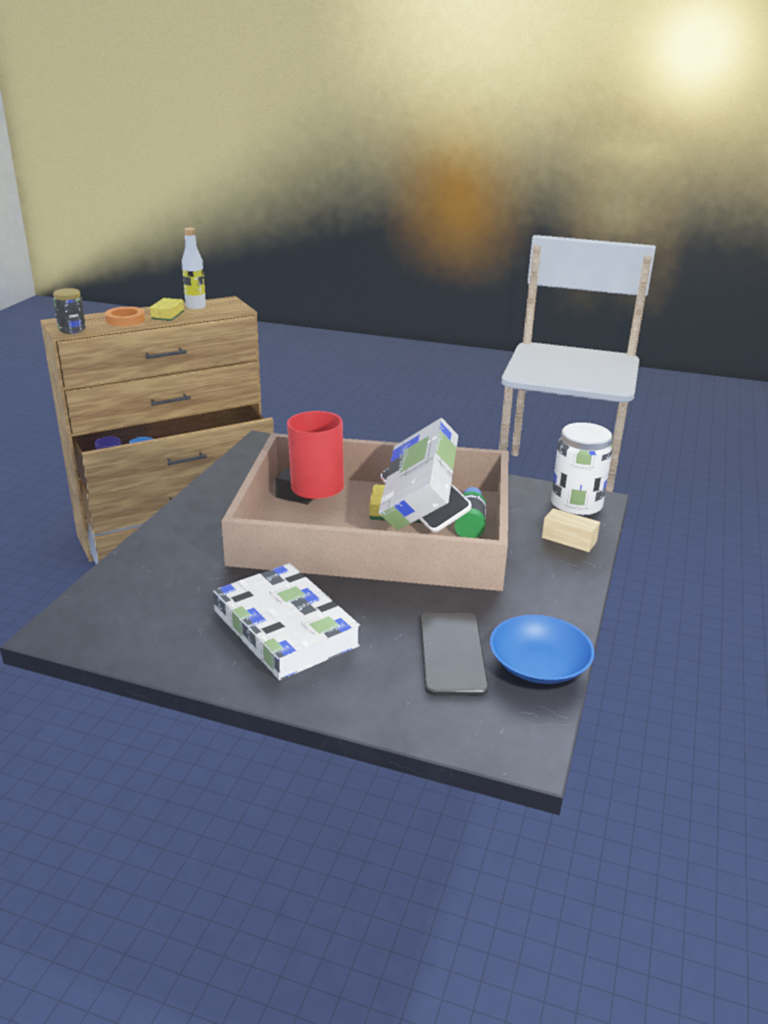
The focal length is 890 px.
How far is the spot at (339, 541) away from the phone at (452, 654) in m?
=> 0.24
The jar at (581, 469) is how far from the camera in m?
=> 1.40
How far does the box at (419, 475) lie from the point of view of this shot in m?
=> 1.27
What is the true 3D distance from the jar at (581, 469) to the box at (419, 475) in m?
=> 0.29
Is the spot at (760, 309) nearer to the camera than the book at (286, 620), or the other way round?
=> book at (286, 620)
how far away is the spot at (541, 634) from the camera in this shot
(Unit: m)
=> 1.15
What's the range from the camera to the spot at (710, 515) in m?
=> 3.16
